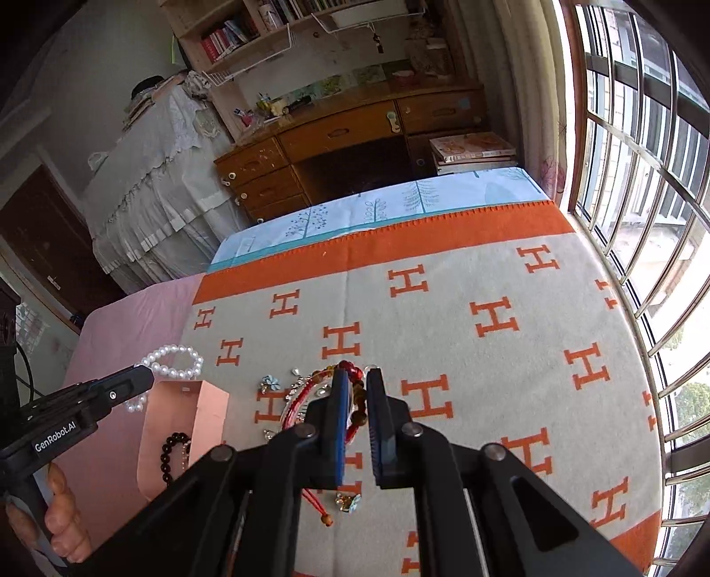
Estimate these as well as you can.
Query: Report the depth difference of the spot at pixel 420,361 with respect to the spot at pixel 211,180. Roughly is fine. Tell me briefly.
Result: Depth difference is -0.84 meters.
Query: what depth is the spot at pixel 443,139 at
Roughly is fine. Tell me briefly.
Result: I'd estimate 0.75 meters.
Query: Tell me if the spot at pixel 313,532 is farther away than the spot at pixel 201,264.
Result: No
